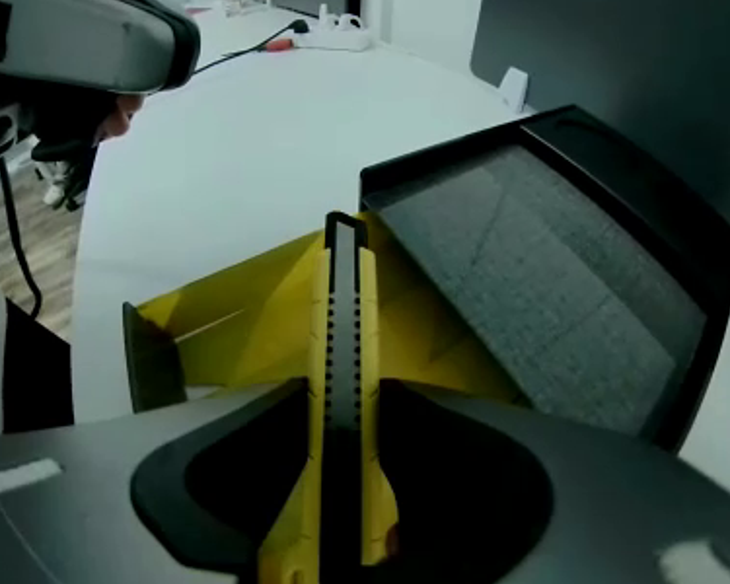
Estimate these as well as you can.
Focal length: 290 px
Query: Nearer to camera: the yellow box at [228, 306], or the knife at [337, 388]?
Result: the knife
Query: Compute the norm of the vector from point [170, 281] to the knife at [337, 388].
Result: 0.165 m
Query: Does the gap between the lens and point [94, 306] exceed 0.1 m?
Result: yes
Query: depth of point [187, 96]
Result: 0.364 m
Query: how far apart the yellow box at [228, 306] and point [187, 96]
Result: 0.425 m
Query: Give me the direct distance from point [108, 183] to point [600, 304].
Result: 0.458 m
